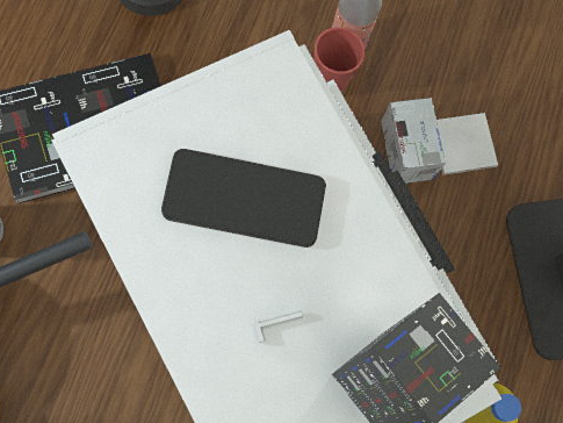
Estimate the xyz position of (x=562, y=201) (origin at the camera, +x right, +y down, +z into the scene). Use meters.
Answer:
(0.394, -0.014, 1.122)

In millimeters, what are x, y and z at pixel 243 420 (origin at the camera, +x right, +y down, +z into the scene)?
(-36, 193, 737)

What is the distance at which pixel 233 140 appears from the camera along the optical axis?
0.818 m

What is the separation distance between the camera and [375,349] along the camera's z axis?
567 millimetres

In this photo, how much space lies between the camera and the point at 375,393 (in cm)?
64.8

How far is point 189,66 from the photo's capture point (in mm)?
1143

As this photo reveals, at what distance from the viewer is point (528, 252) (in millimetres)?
1095

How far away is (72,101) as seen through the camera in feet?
3.586

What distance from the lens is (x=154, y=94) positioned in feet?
2.704

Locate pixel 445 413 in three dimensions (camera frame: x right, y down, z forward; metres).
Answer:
(0.116, 0.142, 0.557)

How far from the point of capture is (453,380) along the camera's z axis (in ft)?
1.852

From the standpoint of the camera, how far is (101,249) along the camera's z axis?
105.7 centimetres
